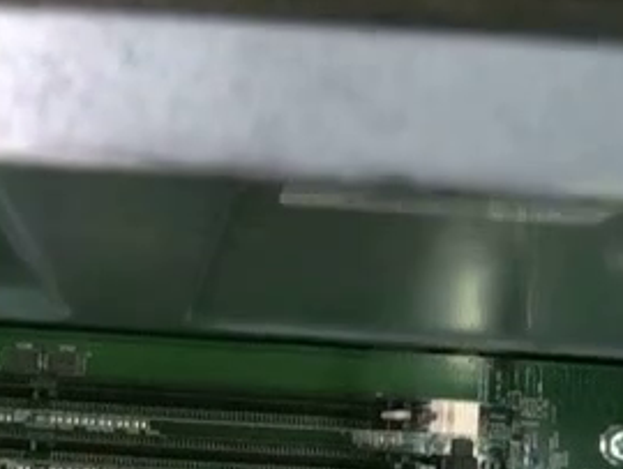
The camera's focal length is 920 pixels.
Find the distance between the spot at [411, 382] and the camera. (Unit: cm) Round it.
The camera is 19cm from the spot at [411, 382].
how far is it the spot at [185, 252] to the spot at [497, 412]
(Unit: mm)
Best guess: 104mm.
